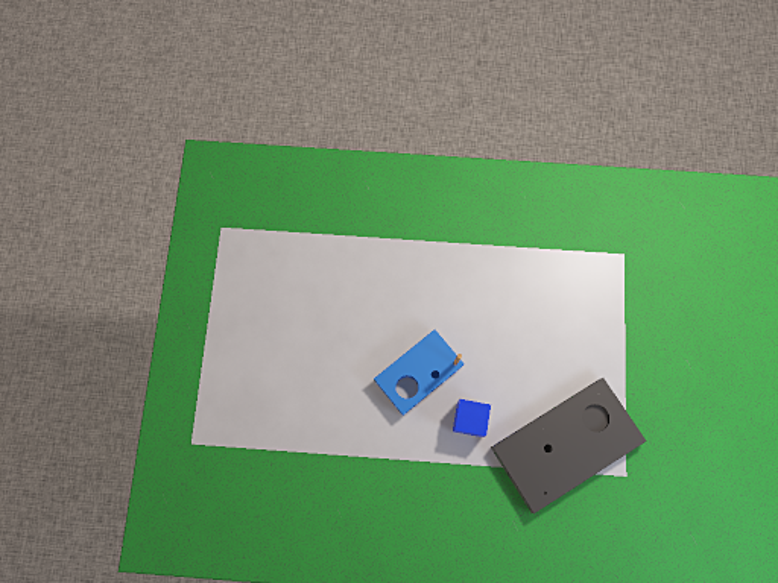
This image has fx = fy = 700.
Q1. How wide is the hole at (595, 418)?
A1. Around 3.4cm.

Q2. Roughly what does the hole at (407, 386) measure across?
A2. Around 2.9cm.

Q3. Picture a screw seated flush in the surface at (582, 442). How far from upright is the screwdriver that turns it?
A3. Around 0 degrees.

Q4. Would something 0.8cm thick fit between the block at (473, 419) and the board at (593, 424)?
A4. Yes.

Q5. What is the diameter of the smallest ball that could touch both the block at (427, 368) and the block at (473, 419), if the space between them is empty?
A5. Around 3.0cm.

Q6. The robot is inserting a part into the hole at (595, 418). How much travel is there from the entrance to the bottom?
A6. Around 0.7cm.

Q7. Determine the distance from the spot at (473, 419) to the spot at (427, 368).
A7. Around 8.6cm.

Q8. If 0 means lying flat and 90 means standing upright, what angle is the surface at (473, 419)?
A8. Around 0 degrees.

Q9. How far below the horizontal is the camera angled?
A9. Around 76 degrees.

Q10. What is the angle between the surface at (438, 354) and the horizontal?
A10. Around 0 degrees.

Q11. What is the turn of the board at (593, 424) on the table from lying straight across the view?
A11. Around 31 degrees.

